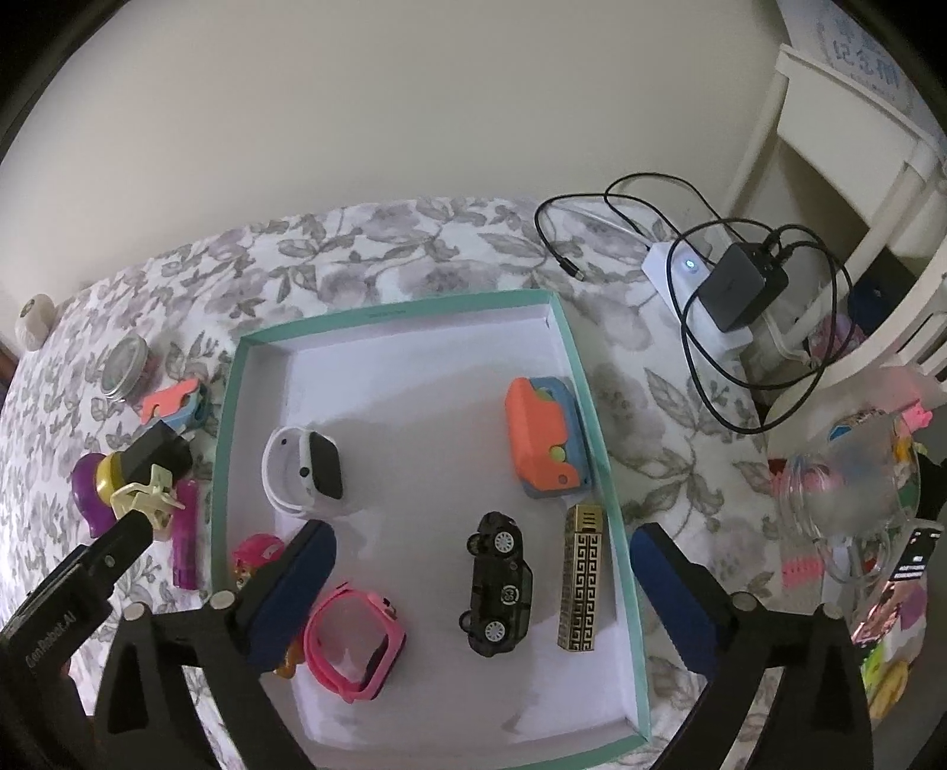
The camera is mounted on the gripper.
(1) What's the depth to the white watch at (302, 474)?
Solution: I'd say 17.3 cm.
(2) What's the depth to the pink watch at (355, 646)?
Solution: I'd say 16.7 cm.
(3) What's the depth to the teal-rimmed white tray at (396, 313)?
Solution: I'd say 23.5 cm.
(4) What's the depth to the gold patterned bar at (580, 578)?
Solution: I'd say 16.8 cm.
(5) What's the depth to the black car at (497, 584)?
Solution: I'd say 15.7 cm.
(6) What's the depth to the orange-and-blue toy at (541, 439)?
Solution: I'd say 19.8 cm.
